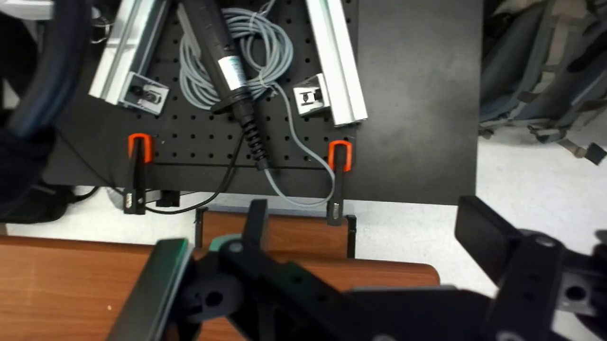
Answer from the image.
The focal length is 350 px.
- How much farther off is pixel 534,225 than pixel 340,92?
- about 0.718 m
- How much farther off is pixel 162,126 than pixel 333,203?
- about 0.069 m
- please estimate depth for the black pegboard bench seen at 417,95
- about 0.457 m
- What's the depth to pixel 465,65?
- about 0.450 m
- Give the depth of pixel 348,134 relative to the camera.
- about 0.466 m
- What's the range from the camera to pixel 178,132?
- about 0.505 m
